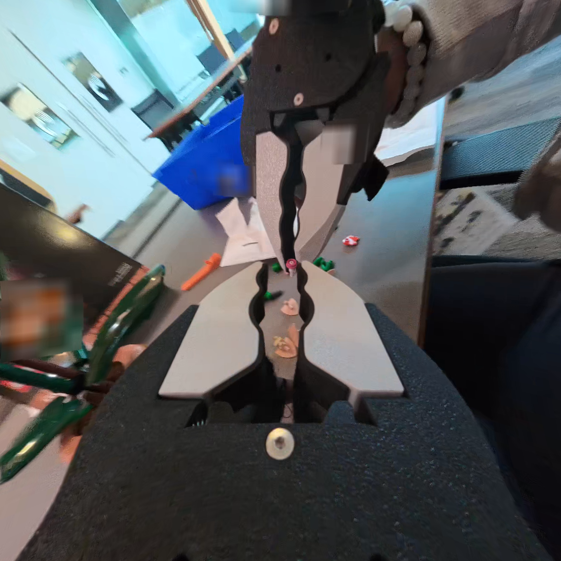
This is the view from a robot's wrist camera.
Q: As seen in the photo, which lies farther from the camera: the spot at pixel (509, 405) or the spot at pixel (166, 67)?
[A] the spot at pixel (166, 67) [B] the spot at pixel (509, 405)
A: A
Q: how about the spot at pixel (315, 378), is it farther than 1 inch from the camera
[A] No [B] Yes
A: B
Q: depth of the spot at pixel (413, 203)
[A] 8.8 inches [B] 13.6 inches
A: A
